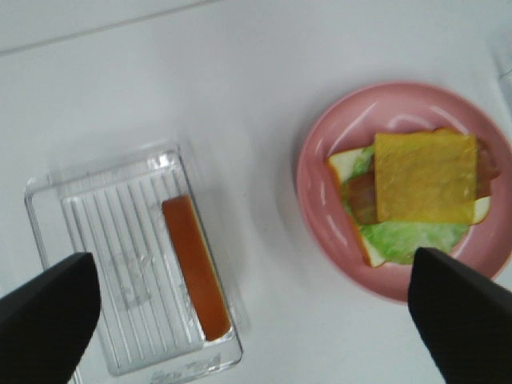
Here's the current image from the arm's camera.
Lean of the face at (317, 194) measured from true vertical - 72°
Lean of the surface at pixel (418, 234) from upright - 87°
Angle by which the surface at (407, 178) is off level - 1°
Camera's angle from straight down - 6°
